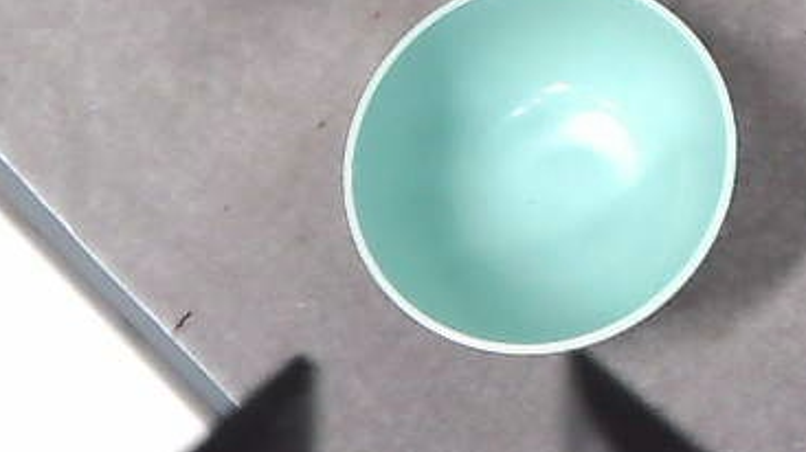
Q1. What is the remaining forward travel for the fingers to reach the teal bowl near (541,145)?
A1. 22.3 centimetres in the pointing direction.

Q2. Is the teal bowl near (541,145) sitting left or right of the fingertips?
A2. Should be right.

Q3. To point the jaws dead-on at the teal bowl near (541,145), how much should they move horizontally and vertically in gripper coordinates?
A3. You'd move 3.7 centimetres to the right and 5.4 centimetres down.

